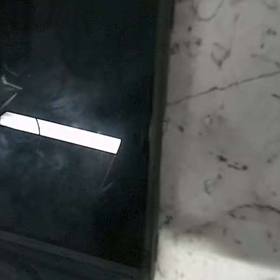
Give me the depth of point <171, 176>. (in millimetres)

107 millimetres.

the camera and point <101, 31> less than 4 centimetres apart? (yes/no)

No.

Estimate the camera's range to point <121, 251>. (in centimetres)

10.9 centimetres.

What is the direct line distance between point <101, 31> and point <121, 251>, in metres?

0.060 metres.

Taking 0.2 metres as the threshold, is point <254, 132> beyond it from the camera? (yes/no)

No.

